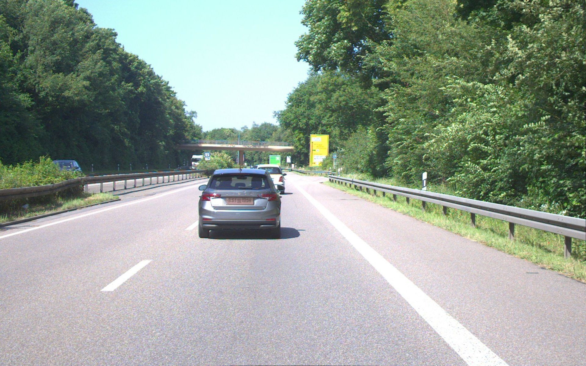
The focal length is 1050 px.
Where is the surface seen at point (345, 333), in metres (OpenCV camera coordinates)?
(0.50, 1.41, 9.57)

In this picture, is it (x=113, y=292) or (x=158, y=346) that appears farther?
(x=113, y=292)

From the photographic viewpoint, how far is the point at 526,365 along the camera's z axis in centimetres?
808

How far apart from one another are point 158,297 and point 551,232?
34.5 feet

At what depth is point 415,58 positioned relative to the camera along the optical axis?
37630mm

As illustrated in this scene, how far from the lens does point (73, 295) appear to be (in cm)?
1215

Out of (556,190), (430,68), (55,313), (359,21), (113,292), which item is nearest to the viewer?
(55,313)

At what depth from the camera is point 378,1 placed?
5242cm

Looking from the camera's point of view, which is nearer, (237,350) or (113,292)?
(237,350)

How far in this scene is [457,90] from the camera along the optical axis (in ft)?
107

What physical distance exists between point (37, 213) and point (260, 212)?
10.6 metres

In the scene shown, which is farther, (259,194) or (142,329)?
(259,194)

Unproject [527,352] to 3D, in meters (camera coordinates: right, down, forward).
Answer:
(1.95, 1.42, 8.62)

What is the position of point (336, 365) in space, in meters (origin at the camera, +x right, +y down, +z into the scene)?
(0.34, 1.39, 7.86)

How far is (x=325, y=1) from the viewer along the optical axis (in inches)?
2175

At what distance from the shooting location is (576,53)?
744 inches

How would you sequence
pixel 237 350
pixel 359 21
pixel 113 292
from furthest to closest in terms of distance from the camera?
1. pixel 359 21
2. pixel 113 292
3. pixel 237 350

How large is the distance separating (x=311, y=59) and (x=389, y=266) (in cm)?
4087

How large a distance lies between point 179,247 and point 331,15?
125 feet

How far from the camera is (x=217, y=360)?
821 cm

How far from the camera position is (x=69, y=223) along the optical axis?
1031 inches

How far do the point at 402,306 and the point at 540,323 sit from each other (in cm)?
175

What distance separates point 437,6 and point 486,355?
30.9 meters
